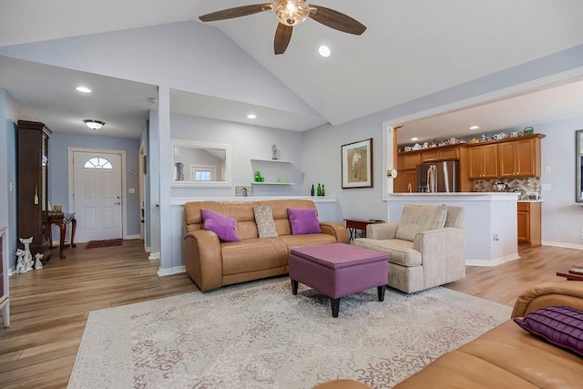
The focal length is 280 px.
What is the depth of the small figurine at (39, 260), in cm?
394.2
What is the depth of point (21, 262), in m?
3.761
